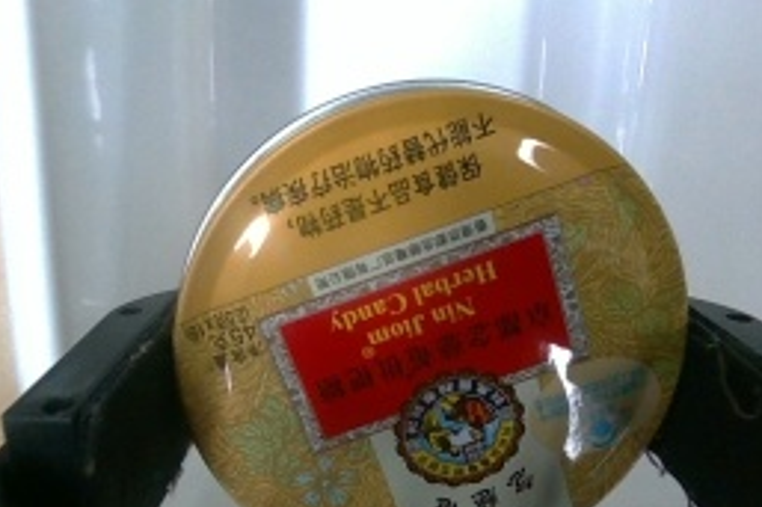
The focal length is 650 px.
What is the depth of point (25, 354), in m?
0.23
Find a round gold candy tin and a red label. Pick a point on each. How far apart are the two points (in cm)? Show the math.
Round gold candy tin: at (431, 315), depth: about 7.9 cm
Red label: at (469, 315), depth: about 7.9 cm
Offset across the image: about 0.5 cm
Depth offset = 7.9 - 7.9 = 0.0 cm
Total distance = sqrt(offset across the image^2 + depth offset^2) = sqrt(0.5^2 + 0.0^2) = 0.5 cm
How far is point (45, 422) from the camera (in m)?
0.07
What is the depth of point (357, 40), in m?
0.22
